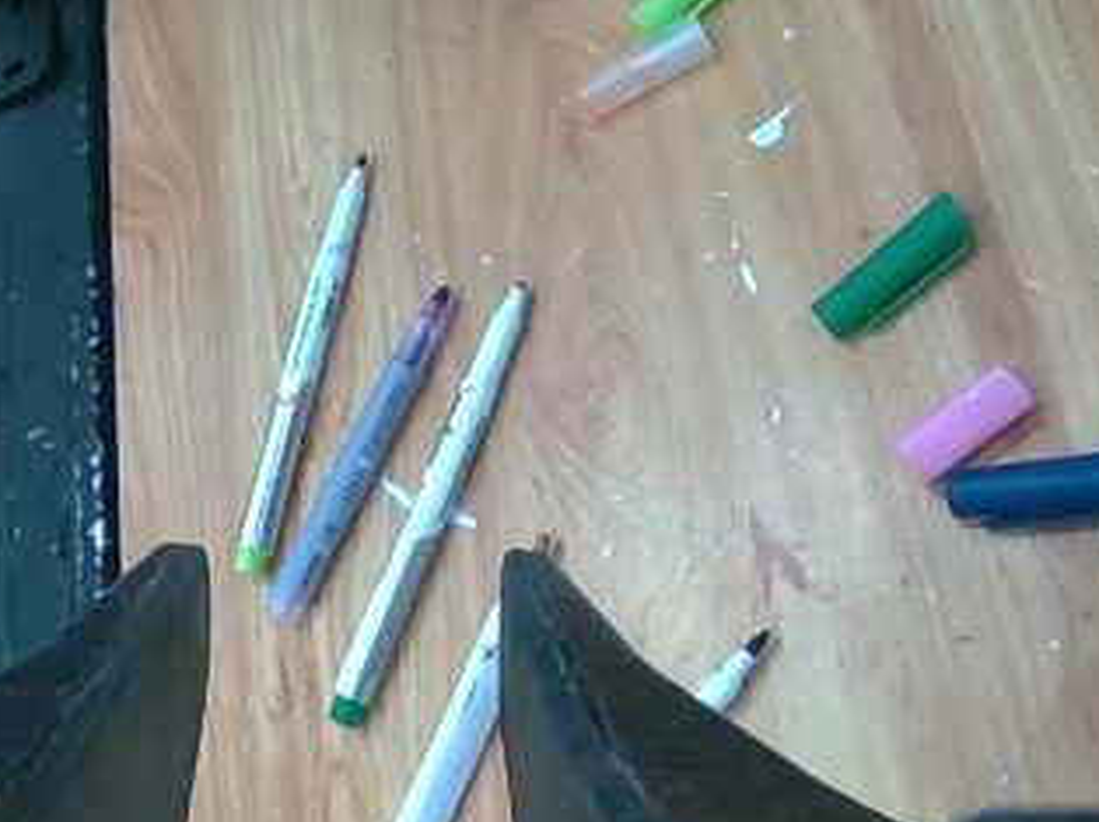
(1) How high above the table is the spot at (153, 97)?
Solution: ~0 millimetres
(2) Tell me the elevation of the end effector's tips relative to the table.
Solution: ~198 millimetres
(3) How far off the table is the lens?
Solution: ~323 millimetres
